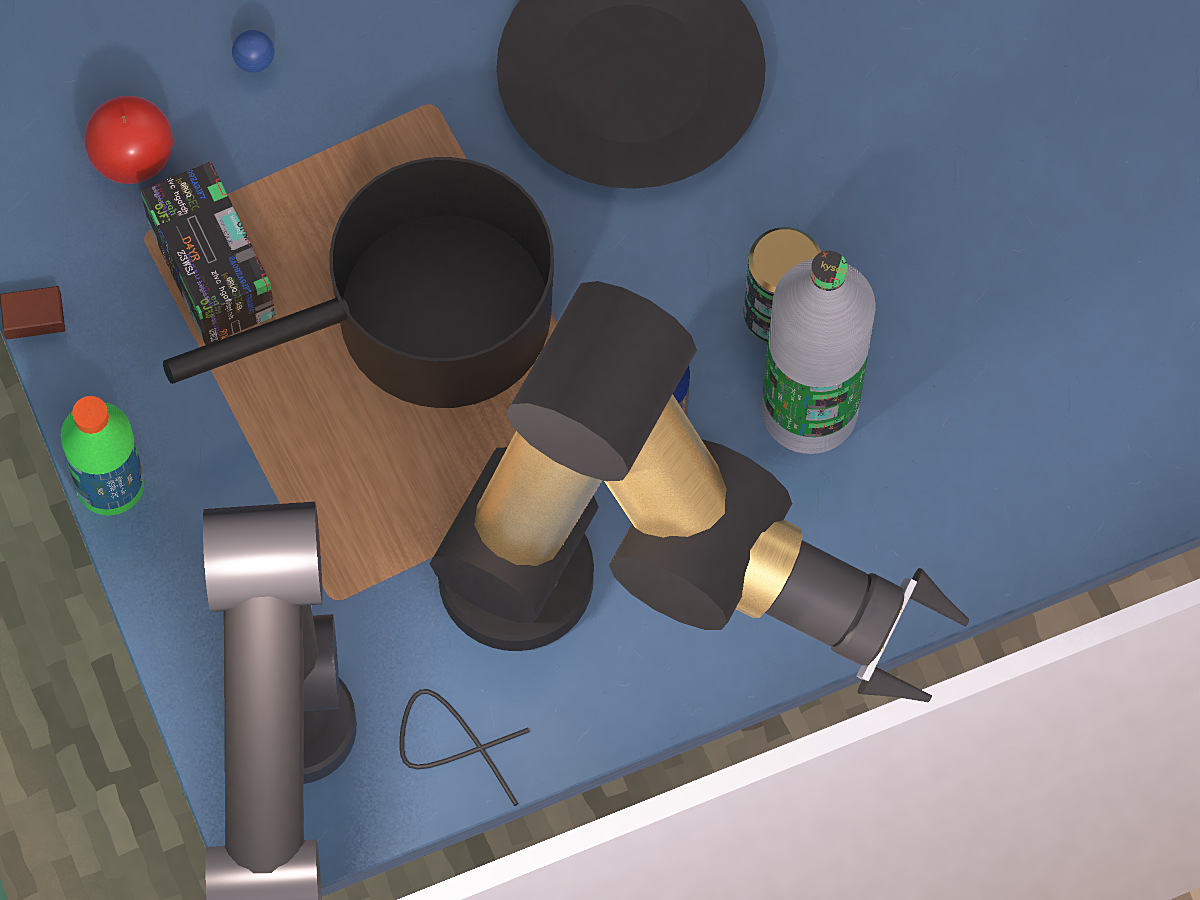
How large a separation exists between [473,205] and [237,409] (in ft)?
0.939

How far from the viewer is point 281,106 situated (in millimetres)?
3881

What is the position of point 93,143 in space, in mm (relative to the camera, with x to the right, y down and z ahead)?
(-463, -280, 3798)

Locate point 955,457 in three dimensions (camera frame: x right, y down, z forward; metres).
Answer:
(0.321, 0.007, 3.753)

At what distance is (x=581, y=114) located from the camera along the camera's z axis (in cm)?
387.5

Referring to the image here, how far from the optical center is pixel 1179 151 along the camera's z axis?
12.694ft

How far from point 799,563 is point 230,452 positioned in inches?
26.69

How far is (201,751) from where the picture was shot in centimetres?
364.5

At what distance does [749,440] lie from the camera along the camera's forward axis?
12.330 ft

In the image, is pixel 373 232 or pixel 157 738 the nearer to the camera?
pixel 373 232

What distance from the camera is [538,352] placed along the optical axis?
377.9 cm

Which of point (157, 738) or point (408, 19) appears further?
point (157, 738)

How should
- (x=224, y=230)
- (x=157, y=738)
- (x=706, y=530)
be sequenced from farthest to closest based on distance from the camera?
(x=157, y=738), (x=224, y=230), (x=706, y=530)

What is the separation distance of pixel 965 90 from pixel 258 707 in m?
1.035

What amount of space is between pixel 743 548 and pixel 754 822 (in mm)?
394

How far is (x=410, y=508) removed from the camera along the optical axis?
146.89 inches

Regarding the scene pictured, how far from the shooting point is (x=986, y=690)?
3.499 meters
